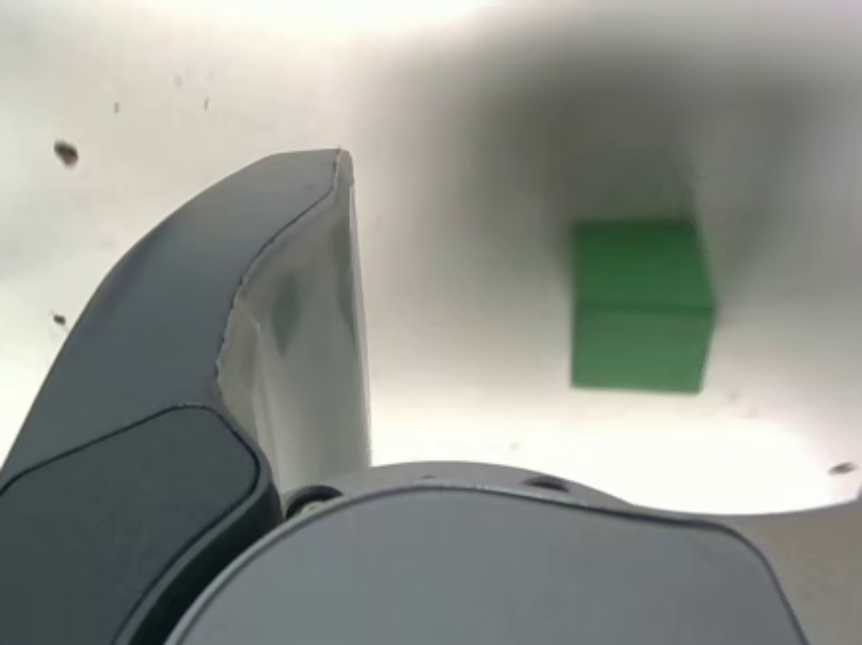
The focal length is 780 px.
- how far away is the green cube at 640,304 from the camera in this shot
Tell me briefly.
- From the viewpoint of this photo, the green cube at 640,304 is 23.6 centimeters away.
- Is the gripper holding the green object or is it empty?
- It's empty.
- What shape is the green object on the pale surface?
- It is a block shaped like a cube.
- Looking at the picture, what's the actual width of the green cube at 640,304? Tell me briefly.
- The green cube at 640,304 measures 4.1 centimeters across.
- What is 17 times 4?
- 68
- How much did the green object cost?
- I can't tell its price from the photo.
